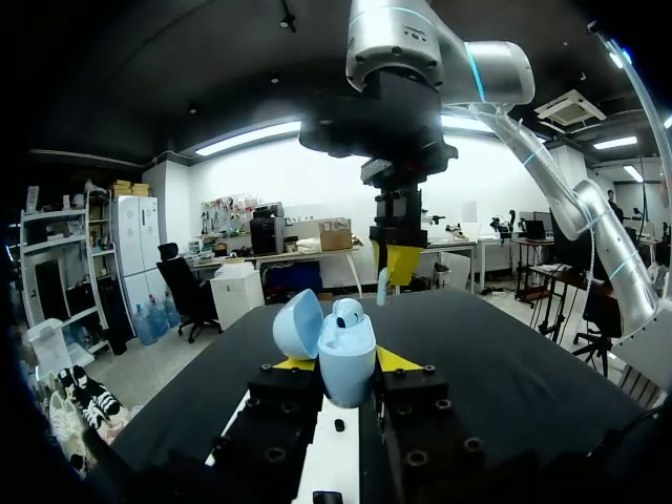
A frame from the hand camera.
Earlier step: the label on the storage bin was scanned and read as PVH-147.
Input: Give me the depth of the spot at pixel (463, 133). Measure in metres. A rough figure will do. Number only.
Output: 2.8
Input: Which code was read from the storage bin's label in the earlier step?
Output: PVH-147
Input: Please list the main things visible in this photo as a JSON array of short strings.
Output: ["robot arms", "black grippers with yellow tips", "light blue case", "black-covered table", "office chair", "white cabinet", "shelves", "water bottles", "shoes", "cardboard box", "ceiling lights"]
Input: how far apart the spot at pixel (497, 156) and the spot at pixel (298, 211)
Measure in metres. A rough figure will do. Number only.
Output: 3.3
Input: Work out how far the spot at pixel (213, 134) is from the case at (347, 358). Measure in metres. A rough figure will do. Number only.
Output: 3.7
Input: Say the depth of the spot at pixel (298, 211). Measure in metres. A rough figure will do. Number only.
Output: 3.0
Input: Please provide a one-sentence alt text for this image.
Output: A gripper with yellow tips holds an open light blue case above a black table while another robot arm hangs overhead in a workshop.
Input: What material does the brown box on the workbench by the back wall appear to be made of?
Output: Cardboard
